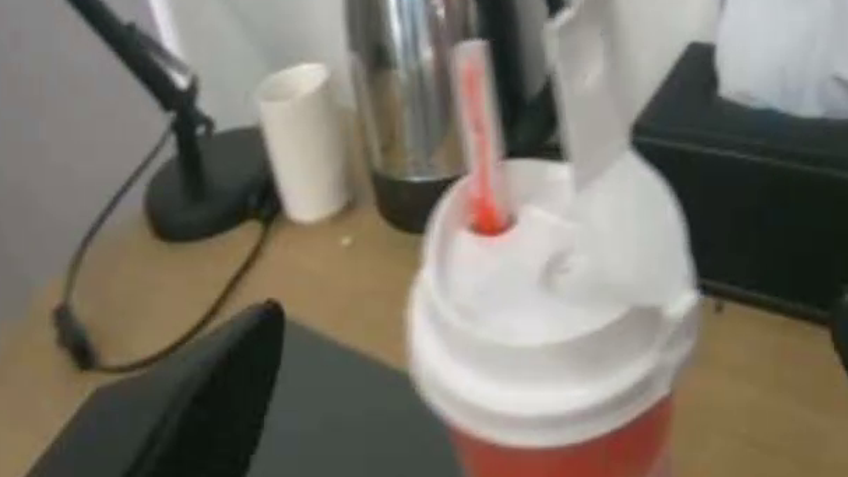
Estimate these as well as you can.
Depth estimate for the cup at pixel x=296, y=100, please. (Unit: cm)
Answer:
59.5 cm.
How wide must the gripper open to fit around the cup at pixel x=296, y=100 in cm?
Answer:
6.8 cm.
